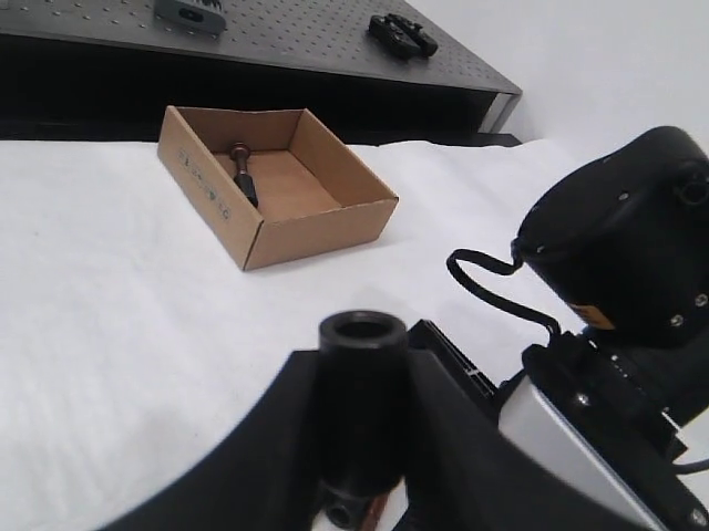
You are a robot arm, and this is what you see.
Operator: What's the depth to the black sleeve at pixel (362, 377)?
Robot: 4.0 in from the camera.
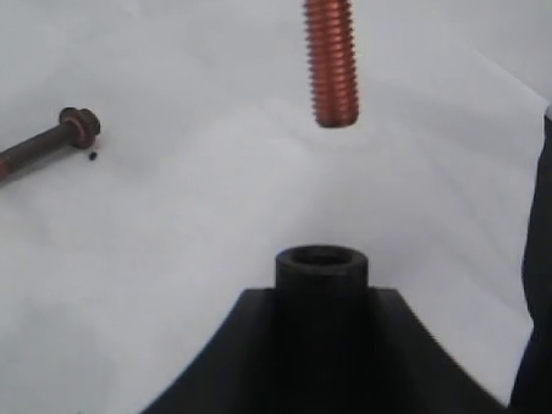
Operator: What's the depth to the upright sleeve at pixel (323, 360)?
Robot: 4.1 in from the camera.
